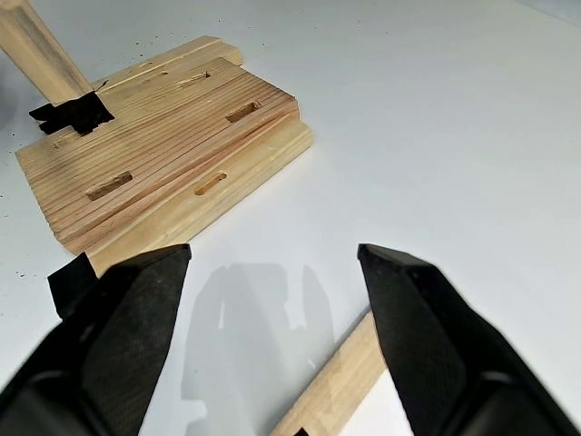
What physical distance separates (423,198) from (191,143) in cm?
19.9

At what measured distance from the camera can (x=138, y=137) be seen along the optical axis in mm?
242

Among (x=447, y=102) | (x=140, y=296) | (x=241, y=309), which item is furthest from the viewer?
(x=447, y=102)

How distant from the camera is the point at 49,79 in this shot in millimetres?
213

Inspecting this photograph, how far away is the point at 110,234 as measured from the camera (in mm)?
192

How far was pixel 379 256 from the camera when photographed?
8.5cm

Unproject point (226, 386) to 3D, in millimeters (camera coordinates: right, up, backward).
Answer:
(-33, -88, -159)

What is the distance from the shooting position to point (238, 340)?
172 mm

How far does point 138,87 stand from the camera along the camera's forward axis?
0.959 ft

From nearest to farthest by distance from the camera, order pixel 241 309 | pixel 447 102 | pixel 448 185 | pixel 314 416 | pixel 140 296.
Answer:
pixel 140 296, pixel 314 416, pixel 241 309, pixel 448 185, pixel 447 102

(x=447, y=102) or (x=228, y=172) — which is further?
(x=447, y=102)

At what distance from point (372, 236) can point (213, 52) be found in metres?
0.297

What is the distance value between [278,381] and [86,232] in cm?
16.1

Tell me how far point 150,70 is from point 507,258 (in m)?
0.392

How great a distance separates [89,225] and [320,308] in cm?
16.9

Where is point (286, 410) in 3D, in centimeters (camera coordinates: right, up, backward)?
(0.1, -9.6, -15.1)

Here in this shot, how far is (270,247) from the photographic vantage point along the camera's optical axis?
0.207 metres

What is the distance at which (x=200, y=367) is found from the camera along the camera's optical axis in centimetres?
16.5

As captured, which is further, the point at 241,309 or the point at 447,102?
the point at 447,102

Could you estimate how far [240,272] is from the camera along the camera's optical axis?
197 mm

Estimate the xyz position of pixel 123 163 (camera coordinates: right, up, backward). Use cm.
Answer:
(-13.1, 5.8, -22.5)

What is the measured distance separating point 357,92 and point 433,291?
30.6cm

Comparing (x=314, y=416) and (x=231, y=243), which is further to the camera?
(x=231, y=243)
